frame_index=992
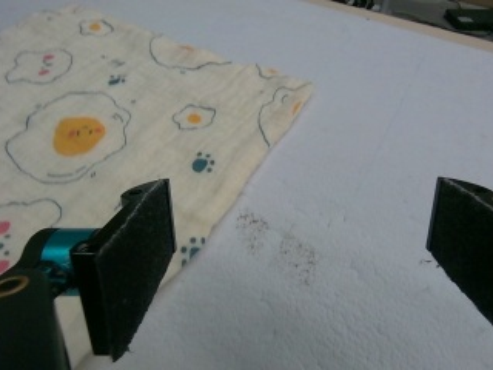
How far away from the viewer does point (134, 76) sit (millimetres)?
Approximately 275 mm
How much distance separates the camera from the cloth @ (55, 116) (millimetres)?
Approximately 241 mm
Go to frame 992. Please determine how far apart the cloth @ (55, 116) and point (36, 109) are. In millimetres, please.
Approximately 18 mm
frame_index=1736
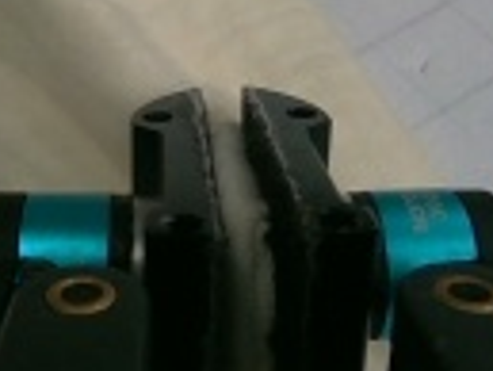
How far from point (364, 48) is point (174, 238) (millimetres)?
Approximately 106 mm
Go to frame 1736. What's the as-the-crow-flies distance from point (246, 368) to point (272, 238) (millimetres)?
Approximately 14 mm
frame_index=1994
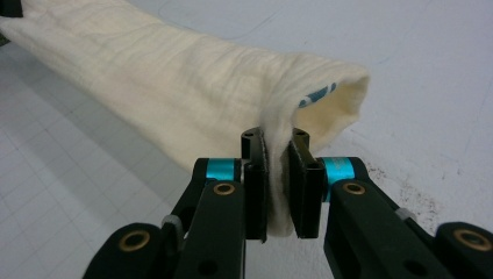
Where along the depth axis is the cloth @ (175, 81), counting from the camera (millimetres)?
Approximately 154 mm
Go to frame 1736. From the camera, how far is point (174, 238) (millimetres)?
Approximately 75 mm
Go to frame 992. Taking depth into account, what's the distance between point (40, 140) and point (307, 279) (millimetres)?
Approximately 190 mm
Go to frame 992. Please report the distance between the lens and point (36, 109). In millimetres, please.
Approximately 246 mm
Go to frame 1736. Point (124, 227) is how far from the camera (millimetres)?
Approximately 79 mm
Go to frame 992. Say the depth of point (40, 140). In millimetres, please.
Approximately 225 mm
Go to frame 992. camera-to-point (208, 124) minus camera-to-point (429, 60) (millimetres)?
Approximately -57 mm
